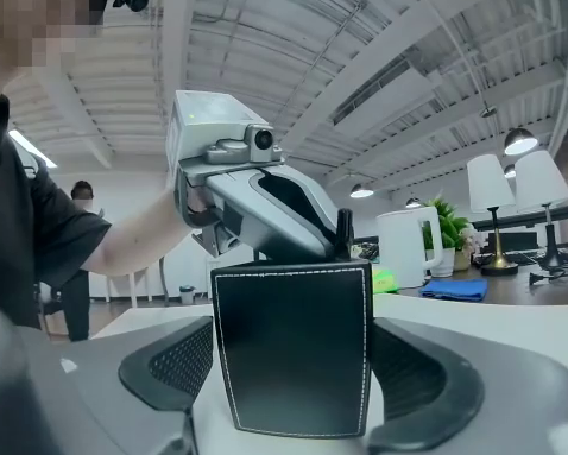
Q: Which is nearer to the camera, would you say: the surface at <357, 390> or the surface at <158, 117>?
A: The surface at <357, 390>.
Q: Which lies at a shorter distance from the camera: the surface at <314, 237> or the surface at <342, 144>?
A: The surface at <314, 237>.
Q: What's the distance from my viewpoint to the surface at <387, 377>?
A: 0.06 meters.
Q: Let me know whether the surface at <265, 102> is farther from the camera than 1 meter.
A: Yes.
